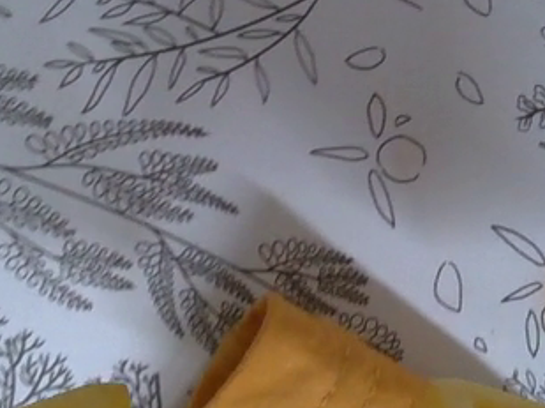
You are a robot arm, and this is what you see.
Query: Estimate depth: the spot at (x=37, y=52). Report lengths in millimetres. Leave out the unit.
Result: 109
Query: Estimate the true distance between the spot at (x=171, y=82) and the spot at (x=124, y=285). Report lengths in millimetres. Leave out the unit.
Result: 35
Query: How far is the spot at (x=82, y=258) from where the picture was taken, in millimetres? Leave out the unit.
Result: 116
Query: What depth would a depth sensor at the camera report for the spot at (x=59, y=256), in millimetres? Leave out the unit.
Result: 116
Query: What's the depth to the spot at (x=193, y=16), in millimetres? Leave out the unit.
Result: 109
